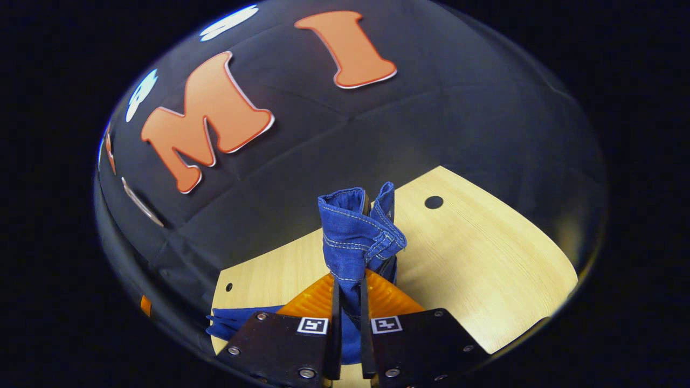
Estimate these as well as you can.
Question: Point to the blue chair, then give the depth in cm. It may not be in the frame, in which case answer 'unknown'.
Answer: unknown

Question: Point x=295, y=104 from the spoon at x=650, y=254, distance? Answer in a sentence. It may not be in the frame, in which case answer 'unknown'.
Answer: unknown

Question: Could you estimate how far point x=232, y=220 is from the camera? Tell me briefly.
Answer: 45.4cm or so.

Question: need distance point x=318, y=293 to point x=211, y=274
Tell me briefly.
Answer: Roughly 88.1cm in a straight line.

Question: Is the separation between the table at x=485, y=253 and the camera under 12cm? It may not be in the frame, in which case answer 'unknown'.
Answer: Nope

